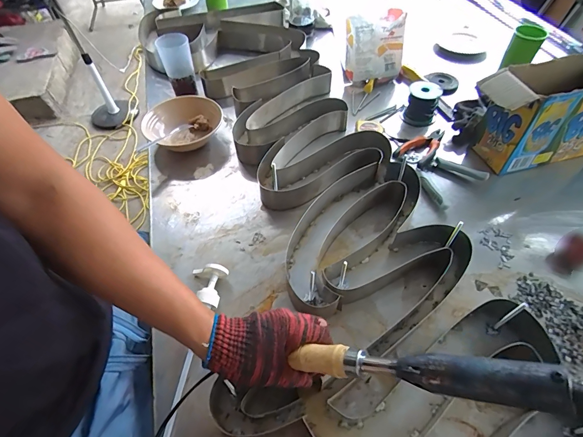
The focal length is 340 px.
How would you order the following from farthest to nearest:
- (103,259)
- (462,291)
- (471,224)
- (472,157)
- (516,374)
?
(472,157) → (471,224) → (462,291) → (103,259) → (516,374)

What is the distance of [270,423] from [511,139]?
615 millimetres

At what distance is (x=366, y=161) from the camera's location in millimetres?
653

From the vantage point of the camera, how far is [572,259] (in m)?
0.553

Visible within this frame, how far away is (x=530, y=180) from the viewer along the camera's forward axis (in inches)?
27.12

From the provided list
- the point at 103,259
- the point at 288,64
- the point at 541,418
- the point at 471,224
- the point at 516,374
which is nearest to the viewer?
the point at 516,374

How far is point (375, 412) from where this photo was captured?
425mm

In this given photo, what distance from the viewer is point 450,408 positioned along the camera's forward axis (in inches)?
16.70

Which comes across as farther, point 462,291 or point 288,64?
point 288,64

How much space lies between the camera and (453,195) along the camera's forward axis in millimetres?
644

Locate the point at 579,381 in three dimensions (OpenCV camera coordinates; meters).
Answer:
(0.378, 0.214, 0.449)

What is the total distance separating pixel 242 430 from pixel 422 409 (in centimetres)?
22.5

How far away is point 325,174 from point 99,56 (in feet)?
7.314

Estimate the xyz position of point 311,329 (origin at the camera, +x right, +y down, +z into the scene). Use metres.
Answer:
(0.023, 0.124, 0.379)

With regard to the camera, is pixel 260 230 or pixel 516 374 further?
pixel 260 230

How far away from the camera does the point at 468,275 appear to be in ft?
1.773

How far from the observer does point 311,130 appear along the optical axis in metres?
0.746

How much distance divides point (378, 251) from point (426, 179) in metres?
0.186

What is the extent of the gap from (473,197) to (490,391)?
0.472 metres

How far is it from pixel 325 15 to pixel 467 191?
2.607 feet

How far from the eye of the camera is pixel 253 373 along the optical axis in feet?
1.173

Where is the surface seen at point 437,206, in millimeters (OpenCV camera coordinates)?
(266, -21, 623)

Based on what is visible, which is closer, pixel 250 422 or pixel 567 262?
pixel 250 422
